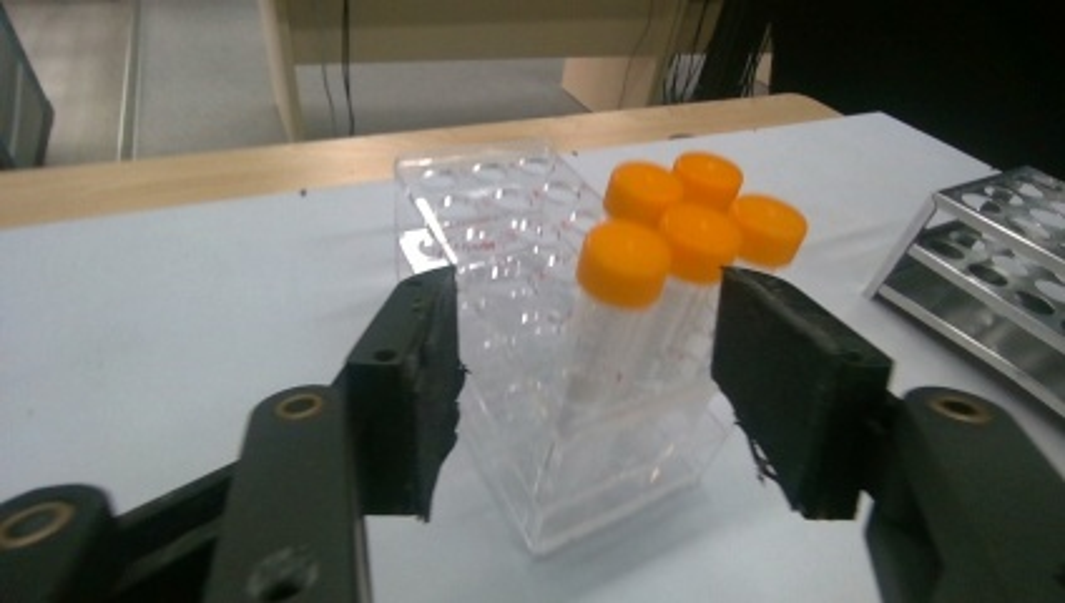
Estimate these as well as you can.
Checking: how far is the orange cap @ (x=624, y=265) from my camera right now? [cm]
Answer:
12.7
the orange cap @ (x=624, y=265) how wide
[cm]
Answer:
2.1
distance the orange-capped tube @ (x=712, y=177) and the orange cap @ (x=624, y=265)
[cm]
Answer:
5.2
